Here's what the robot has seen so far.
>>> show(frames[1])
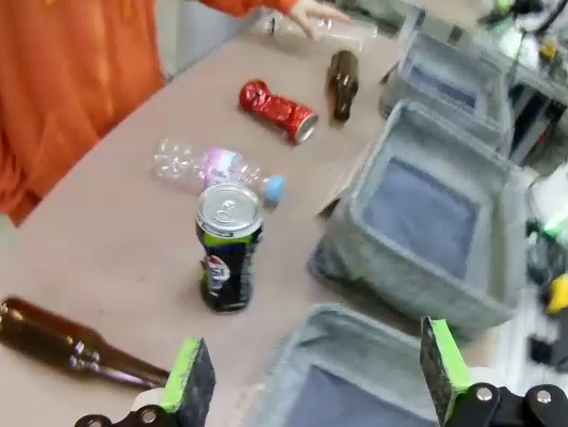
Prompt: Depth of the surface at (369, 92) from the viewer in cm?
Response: about 70.6 cm

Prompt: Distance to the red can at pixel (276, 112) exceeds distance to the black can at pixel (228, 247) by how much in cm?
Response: about 24.7 cm

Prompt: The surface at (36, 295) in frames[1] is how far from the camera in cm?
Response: about 36.8 cm

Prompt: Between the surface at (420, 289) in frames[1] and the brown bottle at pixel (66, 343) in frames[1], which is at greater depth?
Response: the surface at (420, 289) in frames[1]

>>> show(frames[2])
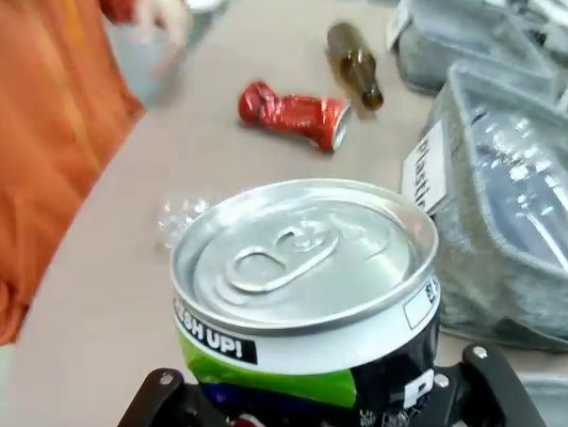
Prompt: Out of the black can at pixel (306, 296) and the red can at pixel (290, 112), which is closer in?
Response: the black can

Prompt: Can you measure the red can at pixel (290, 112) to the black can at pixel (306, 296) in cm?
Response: about 36.0 cm

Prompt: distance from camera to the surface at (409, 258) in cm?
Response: about 9.3 cm

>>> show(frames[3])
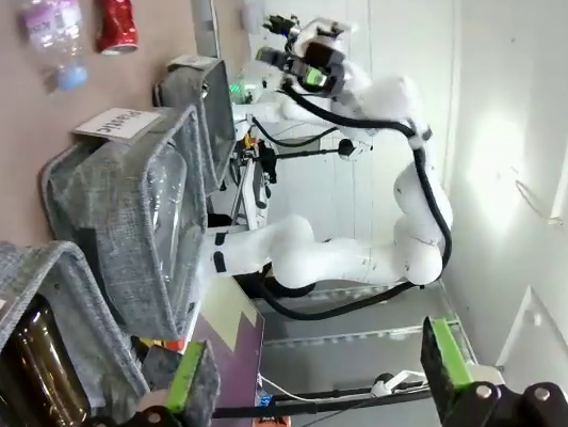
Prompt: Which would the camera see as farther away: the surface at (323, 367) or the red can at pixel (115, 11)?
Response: the surface at (323, 367)

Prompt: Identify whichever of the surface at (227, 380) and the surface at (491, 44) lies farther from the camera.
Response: the surface at (491, 44)

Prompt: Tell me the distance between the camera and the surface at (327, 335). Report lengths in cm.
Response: about 355.8 cm

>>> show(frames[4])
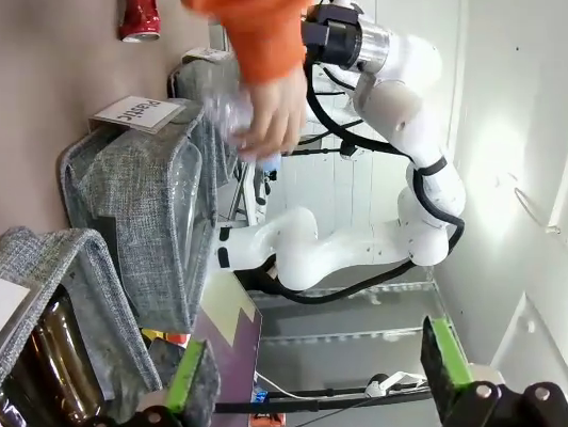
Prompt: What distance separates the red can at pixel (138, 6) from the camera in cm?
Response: about 42.1 cm

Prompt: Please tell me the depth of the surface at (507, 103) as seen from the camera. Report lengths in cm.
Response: about 229.1 cm

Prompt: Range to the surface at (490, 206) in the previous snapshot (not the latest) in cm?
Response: about 268.0 cm

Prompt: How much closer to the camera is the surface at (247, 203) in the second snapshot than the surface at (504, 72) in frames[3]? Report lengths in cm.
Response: 210.6 cm

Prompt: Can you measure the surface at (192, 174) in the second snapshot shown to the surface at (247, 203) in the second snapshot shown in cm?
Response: about 29.9 cm

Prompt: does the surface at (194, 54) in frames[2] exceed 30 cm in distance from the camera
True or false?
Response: true

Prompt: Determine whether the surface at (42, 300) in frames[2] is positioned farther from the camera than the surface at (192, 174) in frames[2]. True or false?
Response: false

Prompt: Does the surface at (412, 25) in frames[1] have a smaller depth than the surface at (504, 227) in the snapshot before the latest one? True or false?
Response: true

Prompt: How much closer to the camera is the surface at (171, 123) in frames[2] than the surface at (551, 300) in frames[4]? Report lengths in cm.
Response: 140.5 cm

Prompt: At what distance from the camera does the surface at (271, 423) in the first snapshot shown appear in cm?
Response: about 32.1 cm

